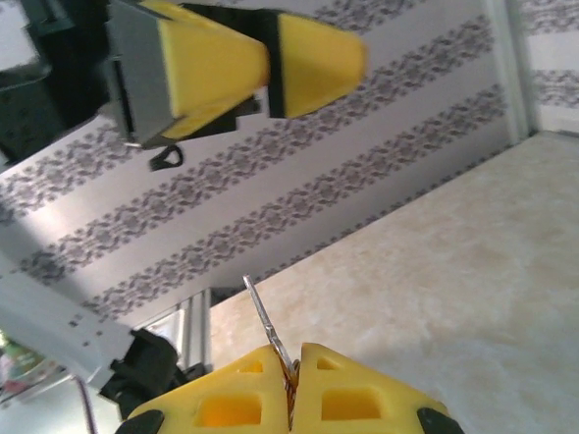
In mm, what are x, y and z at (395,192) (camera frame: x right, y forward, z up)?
(221, 806, 50)

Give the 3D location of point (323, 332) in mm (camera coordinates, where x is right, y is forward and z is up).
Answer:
(48, 550, -165)

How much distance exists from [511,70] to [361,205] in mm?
379

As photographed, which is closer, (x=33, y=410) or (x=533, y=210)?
(x=533, y=210)

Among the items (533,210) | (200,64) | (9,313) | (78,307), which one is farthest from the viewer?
(533,210)

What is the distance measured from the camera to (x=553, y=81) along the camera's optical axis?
27.33 inches

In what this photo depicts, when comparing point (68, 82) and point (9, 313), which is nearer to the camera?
point (68, 82)

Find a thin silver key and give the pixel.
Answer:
(265, 324)

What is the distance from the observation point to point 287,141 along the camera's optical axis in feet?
2.372

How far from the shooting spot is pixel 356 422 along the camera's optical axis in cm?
6.1

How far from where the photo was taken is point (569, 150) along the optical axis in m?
0.650

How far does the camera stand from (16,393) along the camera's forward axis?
771mm

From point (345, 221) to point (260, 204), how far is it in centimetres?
18.4

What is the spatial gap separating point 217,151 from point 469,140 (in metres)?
0.511

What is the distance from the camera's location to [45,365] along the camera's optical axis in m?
0.741

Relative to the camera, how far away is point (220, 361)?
59.3cm

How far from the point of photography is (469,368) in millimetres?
410

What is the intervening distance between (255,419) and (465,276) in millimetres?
514
